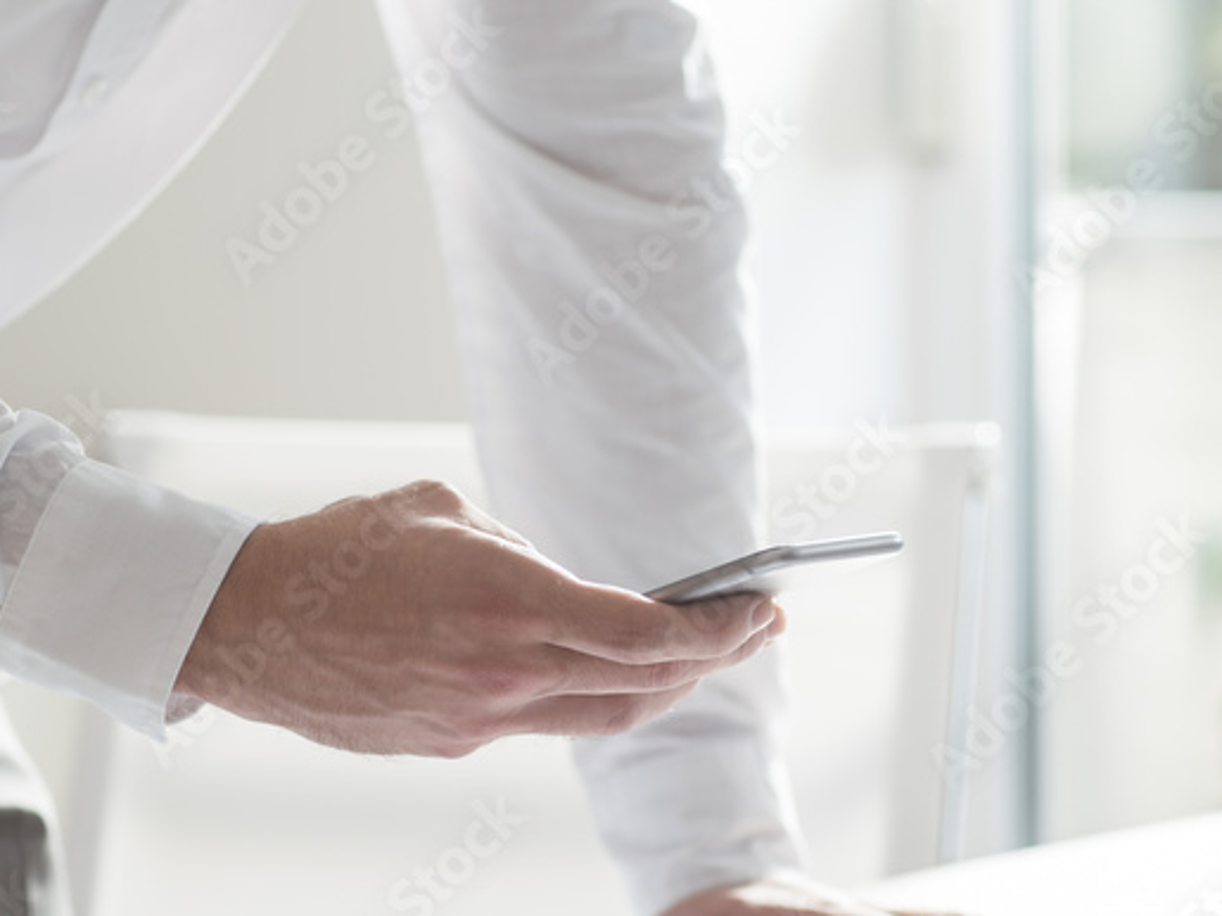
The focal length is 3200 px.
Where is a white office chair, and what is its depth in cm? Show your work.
Location: (508, 812)
Endpoints: (74, 869), (978, 592)
Span in the image = sqrt((978 - 74)^2 + (869 - 592)^2) = 945 px
Actual span: about 44.9 cm
Depth = focal length * actual span / span in the image = 3200 * 44.9 / 945 = 152.0 cm
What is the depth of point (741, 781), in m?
1.18
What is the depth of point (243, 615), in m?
0.94
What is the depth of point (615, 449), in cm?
121.8
